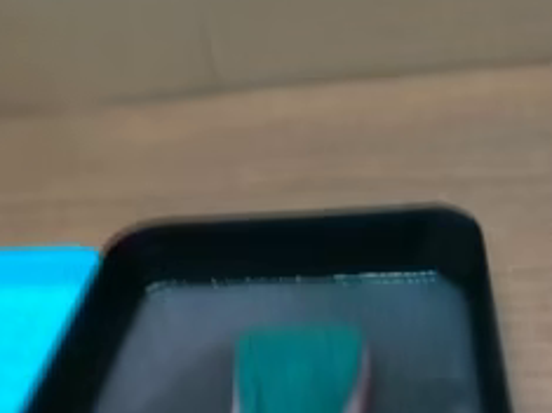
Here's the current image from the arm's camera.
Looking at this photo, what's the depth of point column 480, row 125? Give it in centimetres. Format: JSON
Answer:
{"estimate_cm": 53.3}
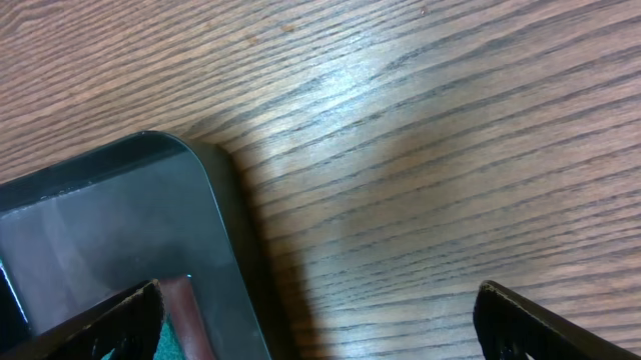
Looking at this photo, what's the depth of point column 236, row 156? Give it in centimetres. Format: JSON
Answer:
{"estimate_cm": 17.2}
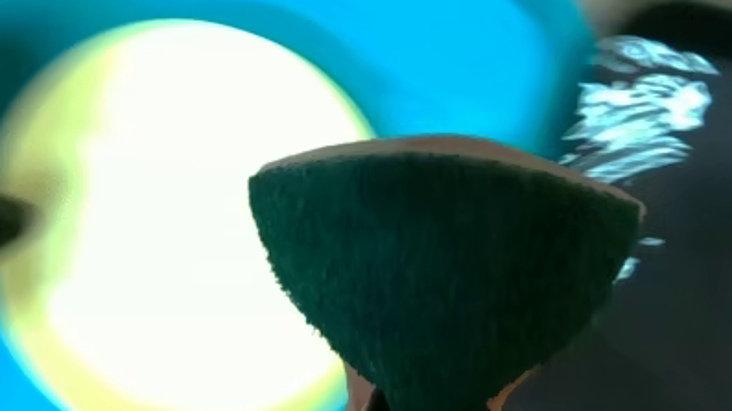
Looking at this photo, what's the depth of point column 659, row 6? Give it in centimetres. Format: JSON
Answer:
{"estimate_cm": 23.8}
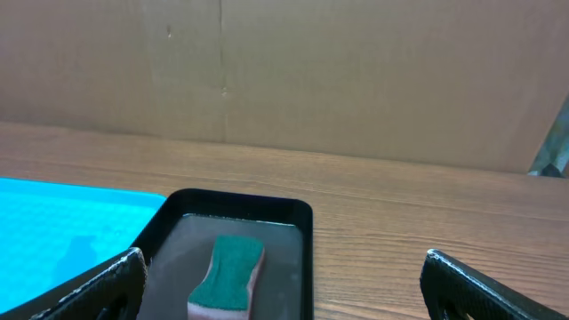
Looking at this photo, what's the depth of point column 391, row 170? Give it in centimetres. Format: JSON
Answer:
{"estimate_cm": 58.8}
